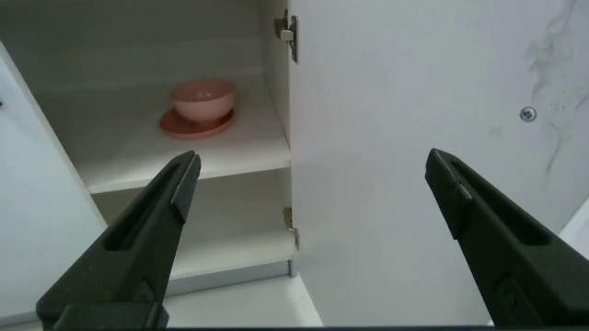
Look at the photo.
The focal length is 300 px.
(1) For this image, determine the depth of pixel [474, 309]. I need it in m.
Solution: approximately 0.216m
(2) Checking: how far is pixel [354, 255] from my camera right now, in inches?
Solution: approximately 15.3in
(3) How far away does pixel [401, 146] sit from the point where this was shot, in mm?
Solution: approximately 248mm
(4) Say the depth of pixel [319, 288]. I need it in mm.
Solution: approximately 575mm
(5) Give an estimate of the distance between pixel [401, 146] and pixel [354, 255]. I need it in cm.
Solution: approximately 19.2cm
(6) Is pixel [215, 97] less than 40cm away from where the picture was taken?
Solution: nope
